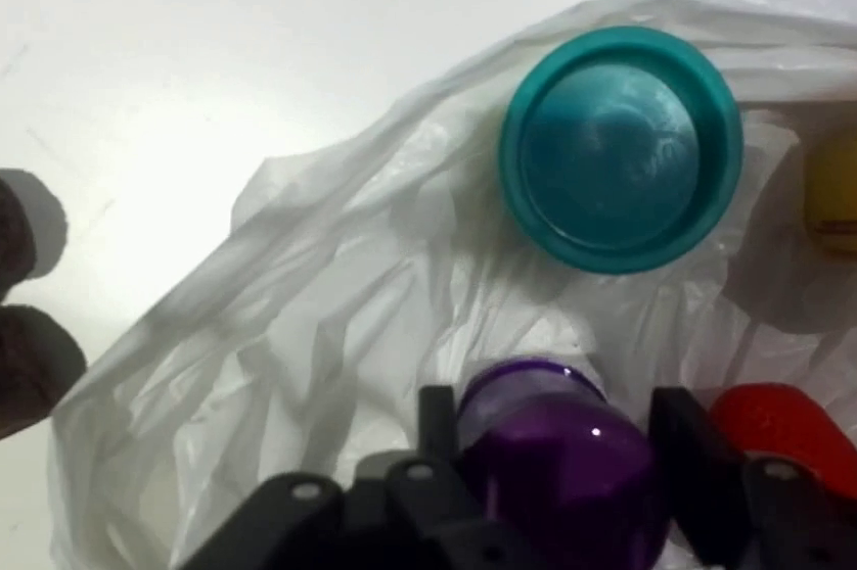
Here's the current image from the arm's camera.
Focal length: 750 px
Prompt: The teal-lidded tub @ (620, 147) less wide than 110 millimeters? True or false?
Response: true

